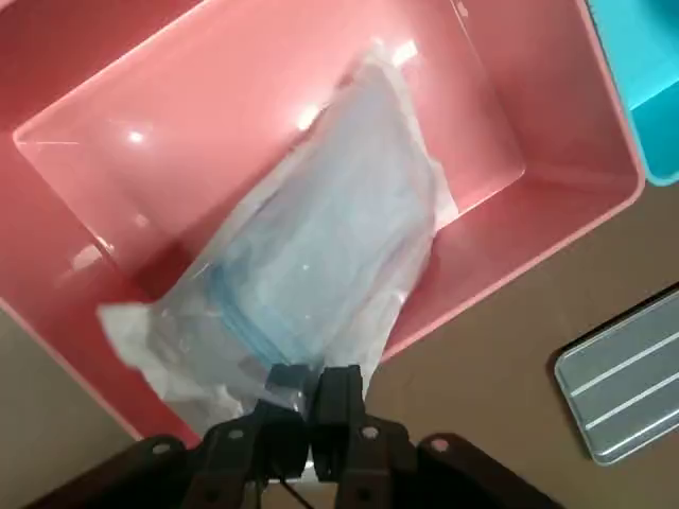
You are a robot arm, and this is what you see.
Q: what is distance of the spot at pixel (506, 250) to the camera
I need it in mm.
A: 253 mm
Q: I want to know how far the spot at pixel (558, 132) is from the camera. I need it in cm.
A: 26.2 cm
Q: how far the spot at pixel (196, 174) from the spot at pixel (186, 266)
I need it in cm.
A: 7.0 cm
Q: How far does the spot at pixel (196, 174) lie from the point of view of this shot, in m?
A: 0.294 m
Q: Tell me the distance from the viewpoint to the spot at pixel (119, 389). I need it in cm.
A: 23.8 cm
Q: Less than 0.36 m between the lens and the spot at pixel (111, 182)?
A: Yep
